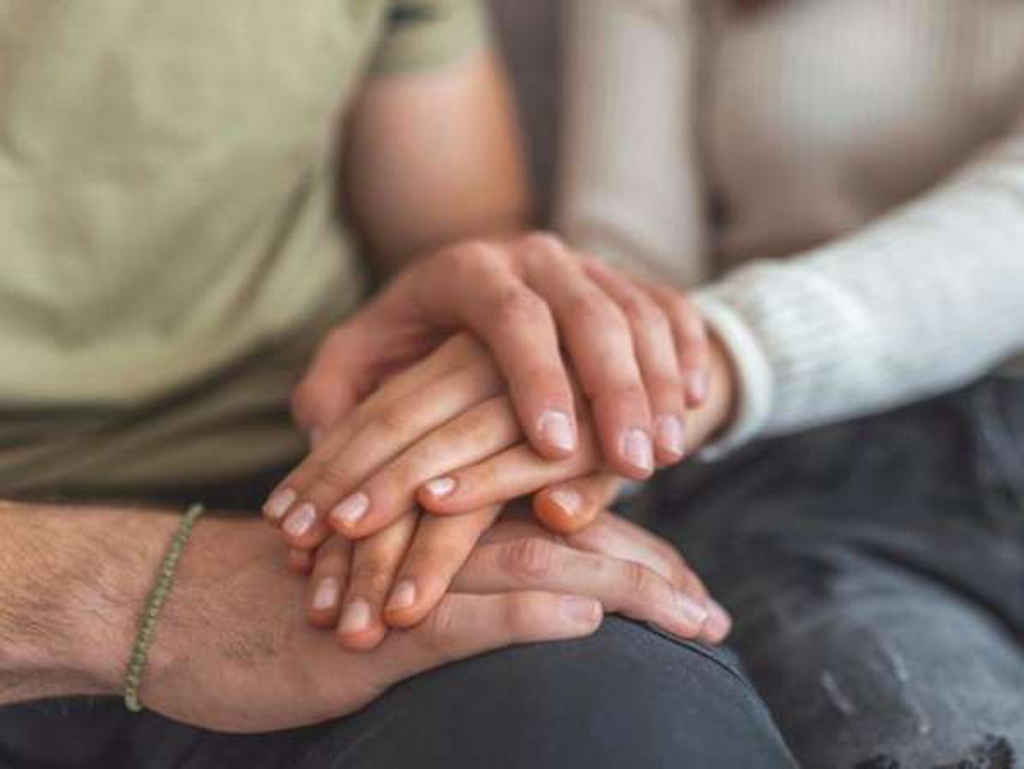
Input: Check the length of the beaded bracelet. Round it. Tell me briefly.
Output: I'd say 6 centimetres.
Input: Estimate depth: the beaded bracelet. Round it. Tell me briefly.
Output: Somewhere near 62 centimetres.
